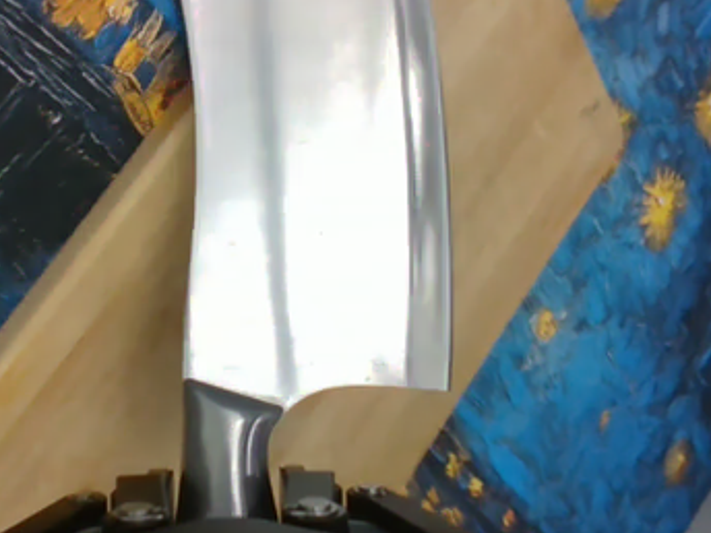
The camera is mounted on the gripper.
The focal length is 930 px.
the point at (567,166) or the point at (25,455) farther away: the point at (567,166)
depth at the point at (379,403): 43.4 cm
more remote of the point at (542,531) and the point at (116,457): the point at (542,531)
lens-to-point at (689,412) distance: 74.4 cm
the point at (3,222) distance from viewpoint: 28.7 cm
